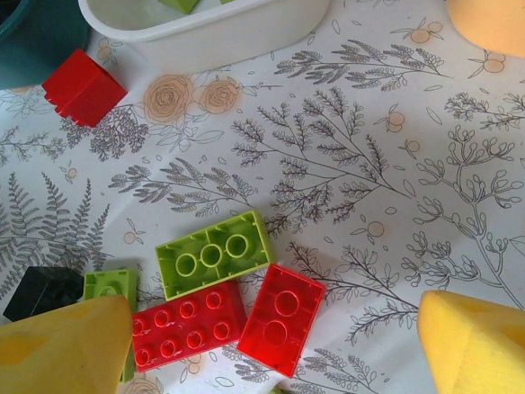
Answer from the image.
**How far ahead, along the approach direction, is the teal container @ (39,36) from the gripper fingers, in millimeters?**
Roughly 193 mm.

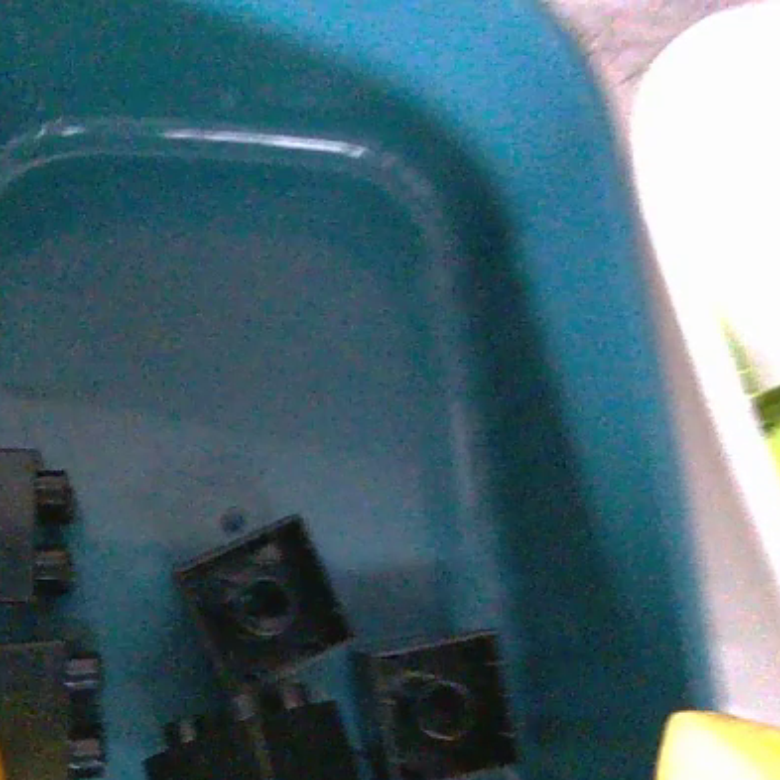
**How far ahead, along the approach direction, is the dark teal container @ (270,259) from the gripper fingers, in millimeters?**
Roughly 148 mm.

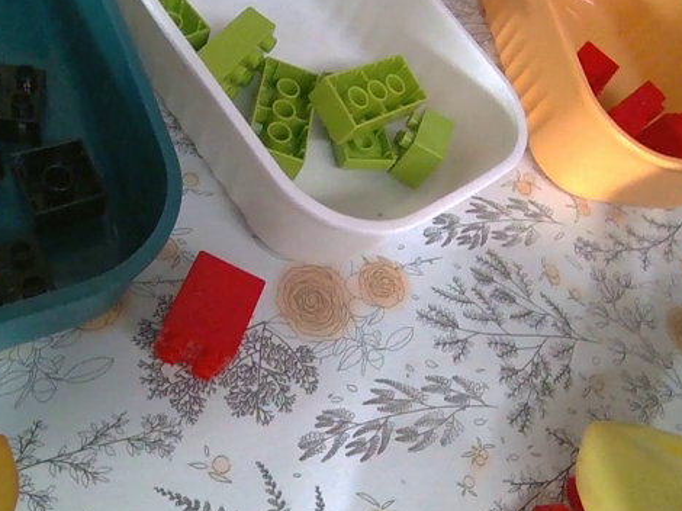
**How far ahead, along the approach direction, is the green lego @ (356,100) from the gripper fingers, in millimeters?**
Roughly 244 mm.

